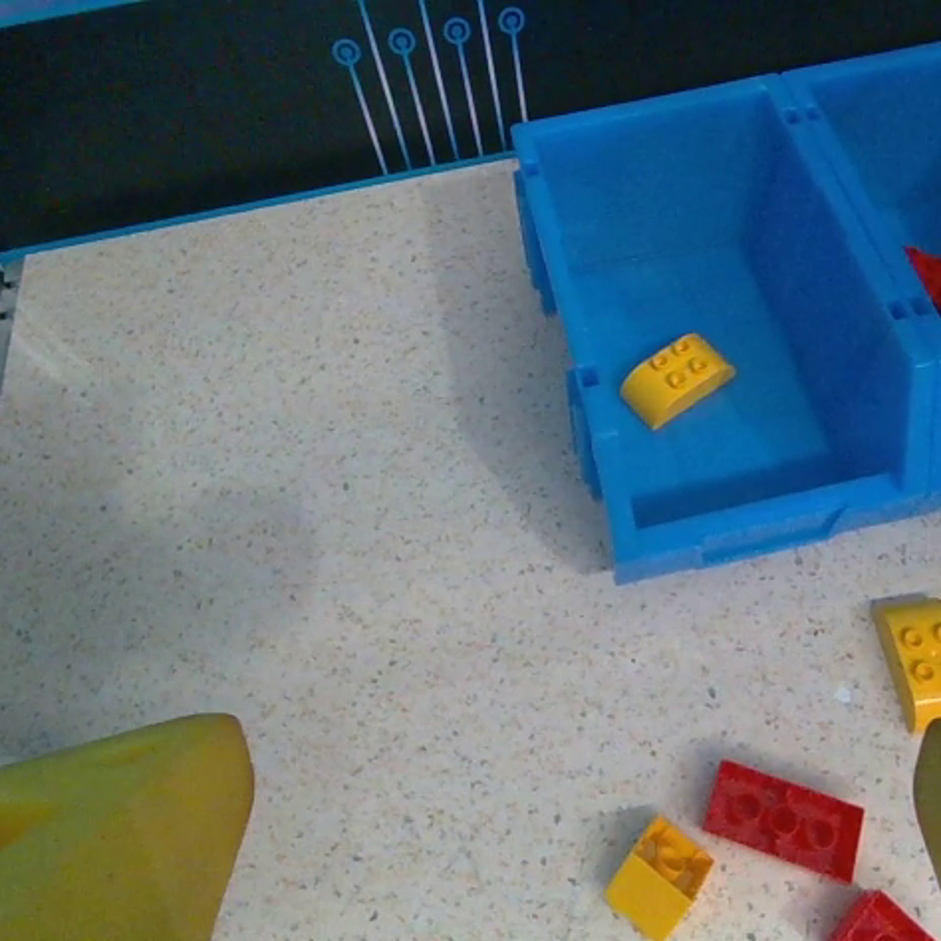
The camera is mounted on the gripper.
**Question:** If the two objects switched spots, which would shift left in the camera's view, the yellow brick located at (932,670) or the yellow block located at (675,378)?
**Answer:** The yellow brick

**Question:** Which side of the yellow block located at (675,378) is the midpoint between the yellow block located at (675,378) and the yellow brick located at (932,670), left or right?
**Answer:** Right

